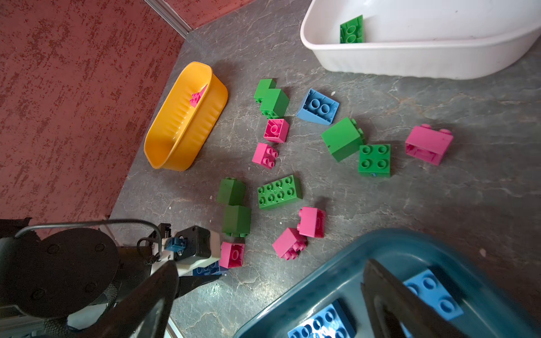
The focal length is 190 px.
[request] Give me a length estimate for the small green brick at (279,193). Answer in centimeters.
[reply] 6.5
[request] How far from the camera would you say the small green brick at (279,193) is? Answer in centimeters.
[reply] 26.9
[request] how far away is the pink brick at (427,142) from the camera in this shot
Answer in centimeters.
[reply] 18.3
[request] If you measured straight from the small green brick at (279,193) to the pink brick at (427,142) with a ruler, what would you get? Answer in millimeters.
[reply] 173
